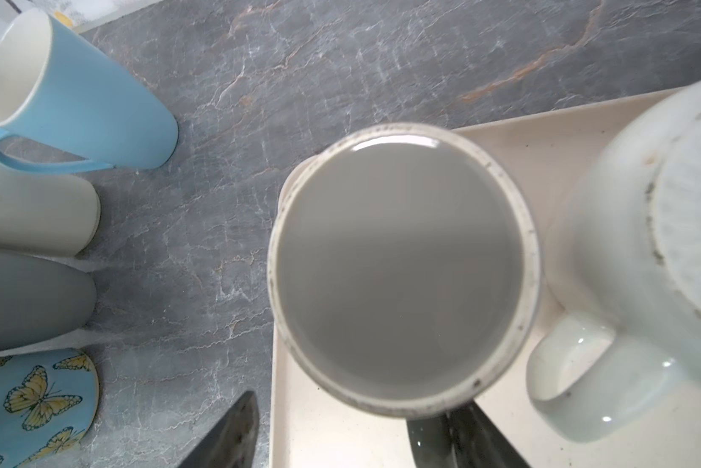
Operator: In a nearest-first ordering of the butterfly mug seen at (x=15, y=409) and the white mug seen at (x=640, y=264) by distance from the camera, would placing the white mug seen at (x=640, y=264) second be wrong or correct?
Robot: wrong
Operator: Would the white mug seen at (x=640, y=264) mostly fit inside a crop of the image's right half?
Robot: yes
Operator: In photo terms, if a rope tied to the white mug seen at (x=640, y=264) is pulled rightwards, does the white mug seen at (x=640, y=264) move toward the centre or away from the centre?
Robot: away from the centre
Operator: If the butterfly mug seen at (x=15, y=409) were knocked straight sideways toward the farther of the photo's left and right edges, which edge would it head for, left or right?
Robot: right
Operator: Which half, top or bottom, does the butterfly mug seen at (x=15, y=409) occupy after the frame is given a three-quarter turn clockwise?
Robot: bottom
